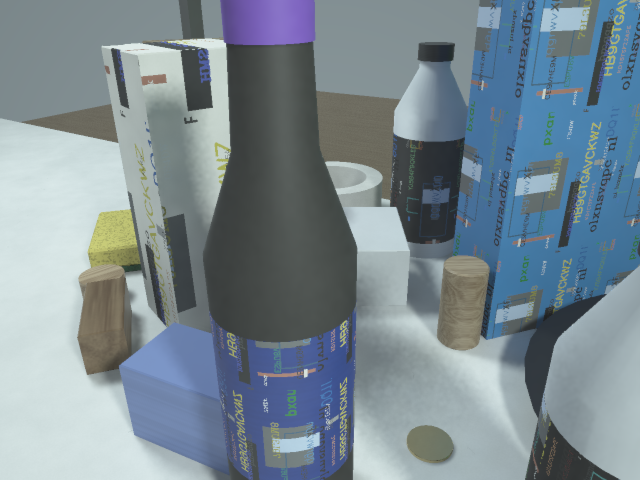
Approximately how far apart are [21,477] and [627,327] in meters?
0.293

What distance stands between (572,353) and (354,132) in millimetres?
3958

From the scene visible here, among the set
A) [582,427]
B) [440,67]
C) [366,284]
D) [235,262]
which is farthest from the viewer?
[440,67]

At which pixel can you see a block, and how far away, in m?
(105, 325), 0.345 m

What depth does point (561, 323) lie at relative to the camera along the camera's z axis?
0.365 metres

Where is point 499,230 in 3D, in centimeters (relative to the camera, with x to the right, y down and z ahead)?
(11.7, -0.6, 34.2)

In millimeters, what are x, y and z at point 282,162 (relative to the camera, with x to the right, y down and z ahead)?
(-12, -26, 174)

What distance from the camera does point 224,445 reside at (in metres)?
0.265

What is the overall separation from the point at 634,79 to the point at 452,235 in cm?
20.7

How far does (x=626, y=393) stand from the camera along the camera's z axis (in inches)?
5.62

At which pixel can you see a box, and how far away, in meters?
(172, 162), 0.323 meters

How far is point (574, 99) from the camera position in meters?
0.315

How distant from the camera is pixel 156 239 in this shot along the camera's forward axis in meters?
0.356

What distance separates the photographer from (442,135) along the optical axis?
44.3 centimetres

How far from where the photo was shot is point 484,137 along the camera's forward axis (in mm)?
342

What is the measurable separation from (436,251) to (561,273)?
13.4 centimetres

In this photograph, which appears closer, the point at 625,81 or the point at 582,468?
the point at 582,468

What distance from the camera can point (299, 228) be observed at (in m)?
0.178

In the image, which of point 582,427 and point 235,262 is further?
point 235,262
